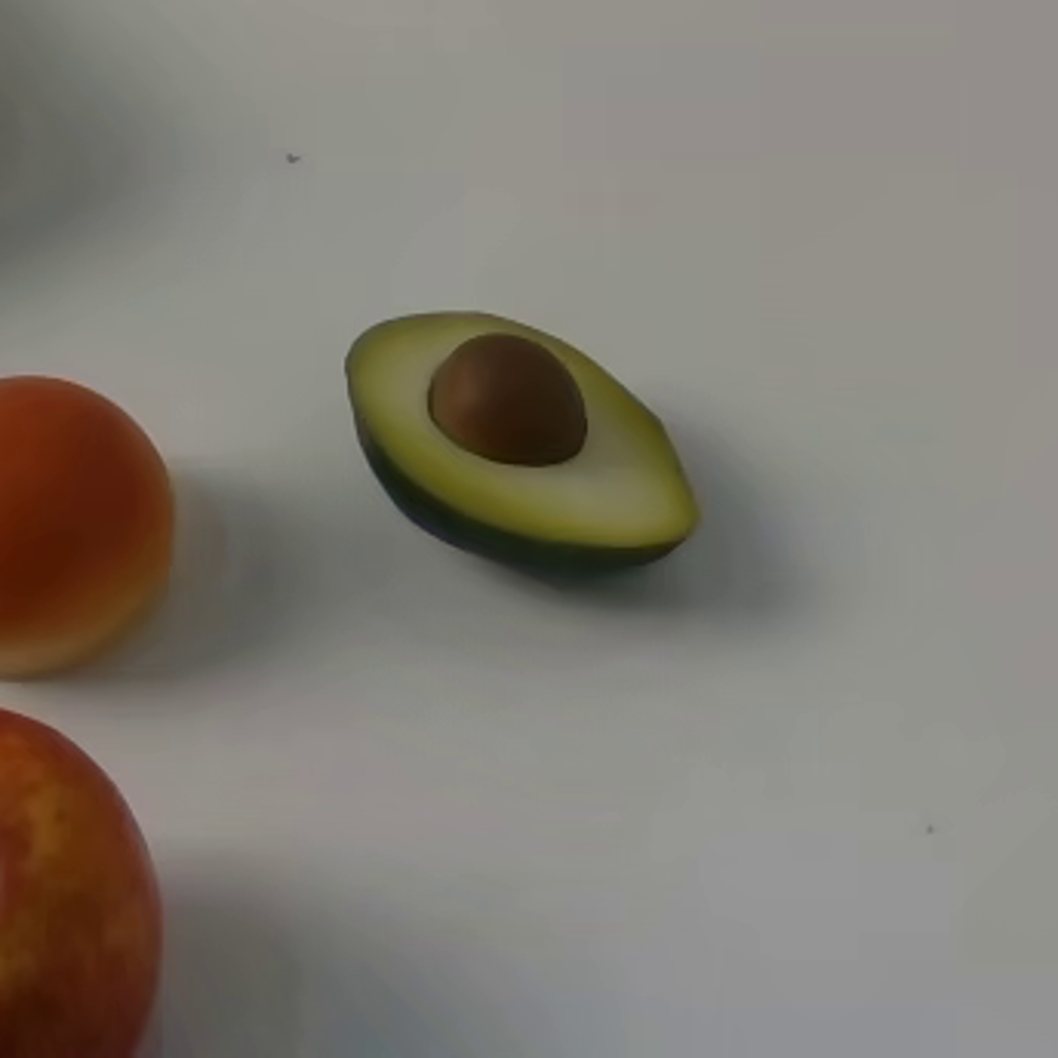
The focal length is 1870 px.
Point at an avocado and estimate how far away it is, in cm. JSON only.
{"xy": [505, 441], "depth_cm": 42.5}
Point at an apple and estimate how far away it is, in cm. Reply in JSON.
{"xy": [26, 865], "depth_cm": 32.2}
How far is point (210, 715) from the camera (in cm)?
43.3
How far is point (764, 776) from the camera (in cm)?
42.4
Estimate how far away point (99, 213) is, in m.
0.54
